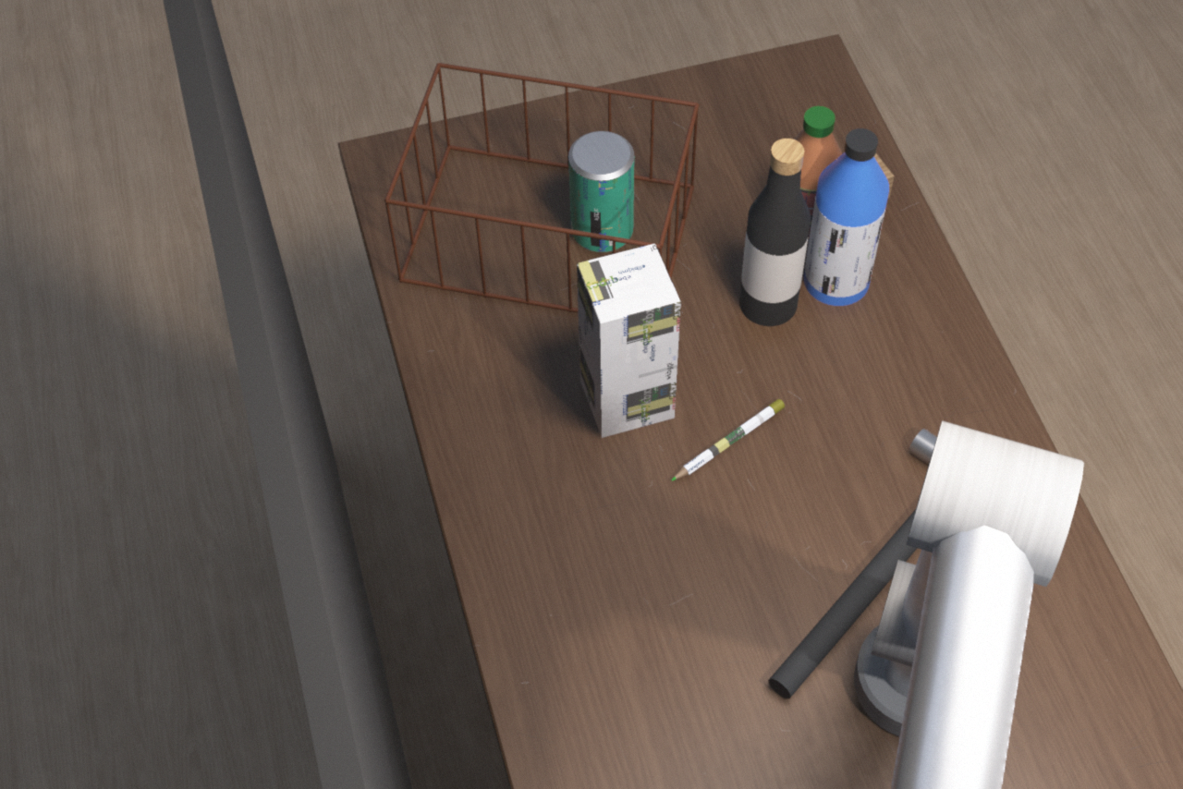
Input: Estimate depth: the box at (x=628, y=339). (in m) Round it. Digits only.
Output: 1.5
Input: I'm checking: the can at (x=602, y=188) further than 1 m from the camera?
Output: yes
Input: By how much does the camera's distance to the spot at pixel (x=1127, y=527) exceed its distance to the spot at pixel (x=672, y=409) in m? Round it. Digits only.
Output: 0.6
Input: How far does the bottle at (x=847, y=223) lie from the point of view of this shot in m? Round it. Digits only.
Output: 1.6
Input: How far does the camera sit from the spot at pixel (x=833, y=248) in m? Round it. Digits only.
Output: 1.6
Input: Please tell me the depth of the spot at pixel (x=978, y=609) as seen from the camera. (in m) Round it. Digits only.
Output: 1.0
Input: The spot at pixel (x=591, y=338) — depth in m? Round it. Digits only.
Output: 1.5
